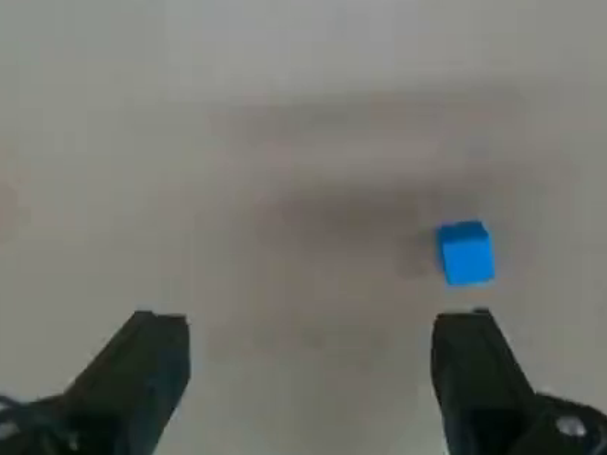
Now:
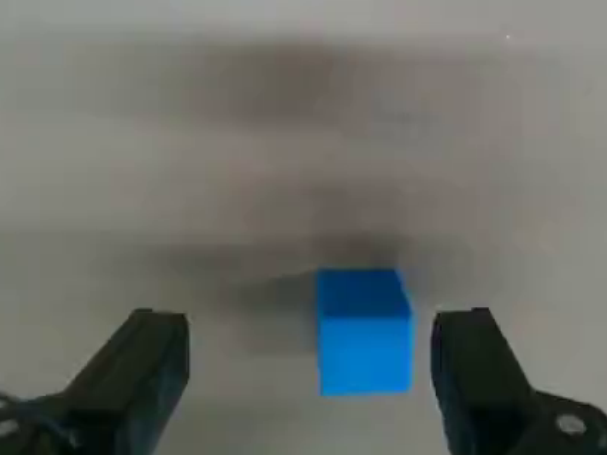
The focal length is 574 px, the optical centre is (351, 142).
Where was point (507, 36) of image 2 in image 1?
[518, 90]
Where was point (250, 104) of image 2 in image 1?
[394, 143]
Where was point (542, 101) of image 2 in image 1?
[543, 120]
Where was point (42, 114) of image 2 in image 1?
[296, 162]
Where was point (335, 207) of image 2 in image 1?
[443, 190]
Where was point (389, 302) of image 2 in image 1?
[477, 233]
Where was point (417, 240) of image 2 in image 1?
[488, 202]
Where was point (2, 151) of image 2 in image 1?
[279, 182]
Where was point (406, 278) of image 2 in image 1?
[486, 224]
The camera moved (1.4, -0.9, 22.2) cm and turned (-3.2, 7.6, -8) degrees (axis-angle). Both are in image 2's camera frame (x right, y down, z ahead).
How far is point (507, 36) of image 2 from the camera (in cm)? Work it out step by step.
Match in image 1: (518, 90)
Lens distortion: small
Without the rotation = (518, 90) rotated by (3.2, -7.6, 8) degrees = (447, 78)
Disparity in x = 447 - 507 = -60 px
Pixels from centre = 447 - 351 = 96 px
Depth = (focal length × move right - pixels from centre × move ahead) / disparity = (574 × 1.4 - 96 × 22.2) / (-60) = (803.6 - 2131.2) / (-60) = -1327.6 / (-60) = 22.1 cm
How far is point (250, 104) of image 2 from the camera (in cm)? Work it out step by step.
Match in image 1: (394, 143)
Lens distortion: small
Without the rotation = (394, 143) rotated by (3.2, -7.6, 8) degrees = (320, 112)
Disparity in x = 320 - 250 = 70 px
Pixels from centre = 320 - 351 = -31 px
Depth = (focal length × move right - pixels from centre × move ahead) / disparity = (574 × 1.4 - (-31) × 22.2) / 70 = (803.6 - (-688.2)) / 70 = 1491.8 / 70 = 21.3 cm
